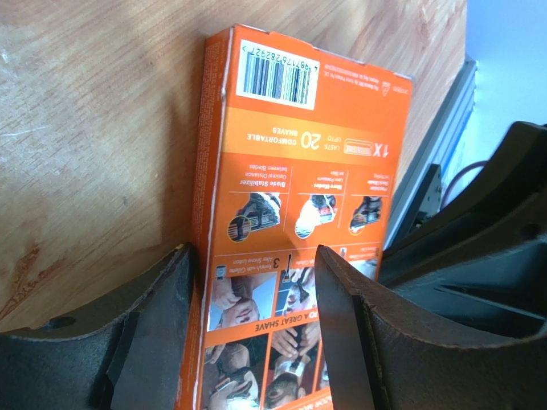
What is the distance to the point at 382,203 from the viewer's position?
18.2cm

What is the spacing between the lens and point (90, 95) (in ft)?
0.353

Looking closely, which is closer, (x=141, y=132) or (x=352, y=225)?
(x=141, y=132)

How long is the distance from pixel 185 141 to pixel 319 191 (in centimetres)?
5.8

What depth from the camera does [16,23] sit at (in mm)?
89

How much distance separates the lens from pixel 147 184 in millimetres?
130

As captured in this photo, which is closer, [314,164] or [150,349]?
[150,349]

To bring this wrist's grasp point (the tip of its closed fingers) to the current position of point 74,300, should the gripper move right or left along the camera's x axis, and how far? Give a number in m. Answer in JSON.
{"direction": "left", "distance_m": 0.057}

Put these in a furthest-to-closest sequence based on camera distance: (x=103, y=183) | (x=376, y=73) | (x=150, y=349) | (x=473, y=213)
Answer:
1. (x=473, y=213)
2. (x=376, y=73)
3. (x=103, y=183)
4. (x=150, y=349)

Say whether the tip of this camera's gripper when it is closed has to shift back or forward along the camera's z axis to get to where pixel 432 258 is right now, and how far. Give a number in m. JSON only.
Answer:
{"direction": "forward", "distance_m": 0.037}

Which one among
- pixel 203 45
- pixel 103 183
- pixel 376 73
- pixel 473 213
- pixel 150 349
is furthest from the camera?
pixel 473 213

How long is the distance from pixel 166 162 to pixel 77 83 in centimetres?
4.1

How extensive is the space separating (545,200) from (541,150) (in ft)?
0.108

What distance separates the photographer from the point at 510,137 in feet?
0.631

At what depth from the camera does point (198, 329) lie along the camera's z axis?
136 millimetres

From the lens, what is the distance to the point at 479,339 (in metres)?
0.062

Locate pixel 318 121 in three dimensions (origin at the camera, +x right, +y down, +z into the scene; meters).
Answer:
(0.017, -0.033, 0.147)

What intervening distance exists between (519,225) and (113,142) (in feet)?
0.555

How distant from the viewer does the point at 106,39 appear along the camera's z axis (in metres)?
0.108

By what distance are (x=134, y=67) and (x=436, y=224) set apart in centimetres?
16.2

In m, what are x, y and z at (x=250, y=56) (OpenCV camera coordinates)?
(-0.008, -0.050, 0.125)

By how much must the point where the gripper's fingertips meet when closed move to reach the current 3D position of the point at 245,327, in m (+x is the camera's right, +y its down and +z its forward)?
(-0.004, 0.029, -0.001)

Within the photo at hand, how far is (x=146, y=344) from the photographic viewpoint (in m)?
0.082

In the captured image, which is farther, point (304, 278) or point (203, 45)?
point (304, 278)

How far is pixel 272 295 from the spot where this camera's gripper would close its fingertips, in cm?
1.9

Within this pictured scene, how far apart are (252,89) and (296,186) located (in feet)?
0.137

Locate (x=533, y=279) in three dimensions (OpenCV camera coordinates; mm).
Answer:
(121, 35, 175)
